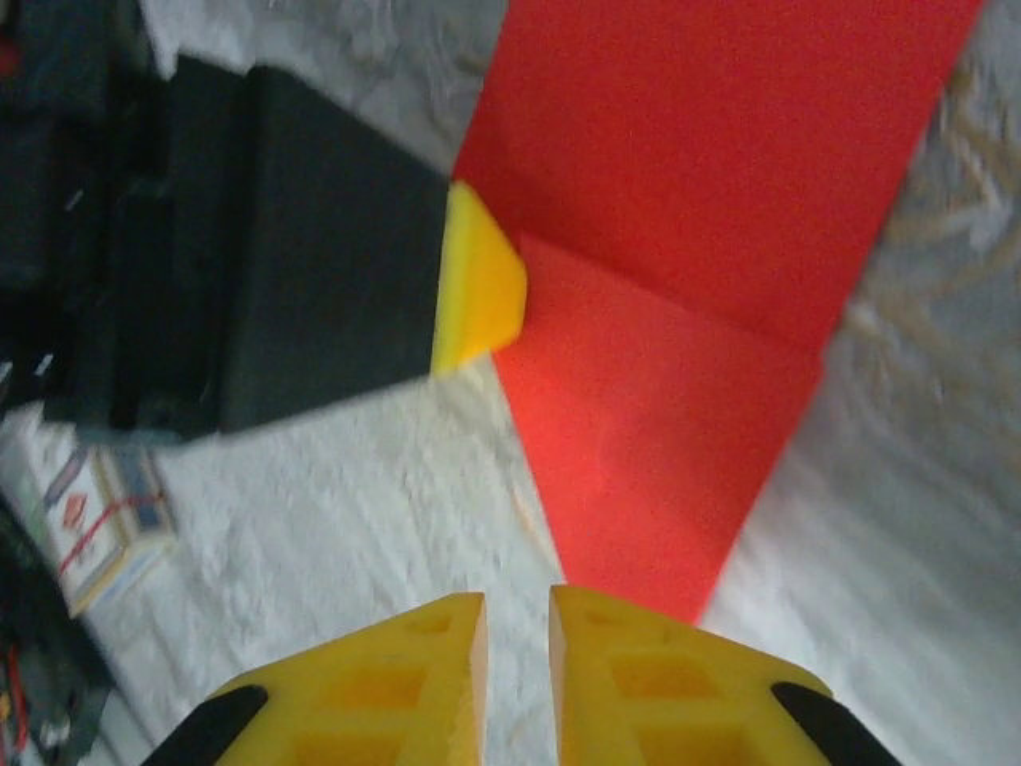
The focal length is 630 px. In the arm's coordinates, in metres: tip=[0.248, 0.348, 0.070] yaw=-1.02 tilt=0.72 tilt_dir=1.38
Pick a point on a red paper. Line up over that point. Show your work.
Red paper: pixel (654, 422)
Spot straight below the gripper: (648, 546)
Offset right in the image ≈ 0.003 m
Offset up in the image ≈ 0.028 m
Image right, in the arm's axes = (cos(yaw), sin(yaw)) = (cos(-1.02), sin(-1.02)) = (0.523, -0.852)
Image up, in the arm's axes = (-sin(yaw), cos(yaw)) = (0.852, 0.523)
Move = offset right × image right + offset up × image up = 0.003 × (0.523, -0.852) + 0.028 × (0.852, 0.523) = (0.025, 0.012) m
Goal = tip + move = (0.248, 0.348) + (0.025, 0.012) = (0.273, 0.360) m
Length of the move = √(0.025² + 0.012²) = 0.028 m
Already lined up (within 0.02 m)? 0.028 ≥ 0.02, so no
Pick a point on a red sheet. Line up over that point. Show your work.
Red sheet: pixel (710, 147)
Spot straight below the gripper: (648, 546)
Offset right in the image ≈ 0.016 m
Offset up in the image ≈ 0.084 m
Image right, in the arm's axes = (cos(yaw), sin(yaw)) = (cos(-1.02), sin(-1.02)) = (0.523, -0.852)
Image up, in the arm's axes = (-sin(yaw), cos(yaw)) = (0.852, 0.523)
Move = offset right × image right + offset up × image up = 0.016 × (0.523, -0.852) + 0.084 × (0.852, 0.523) = (0.080, 0.030) m
Goal = tip + move = (0.248, 0.348) + (0.080, 0.030) = (0.328, 0.378) m
Length of the move = √(0.080² + 0.030²) = 0.085 m
Already lined up (within 0.02 m)? 0.085 ≥ 0.02, so no
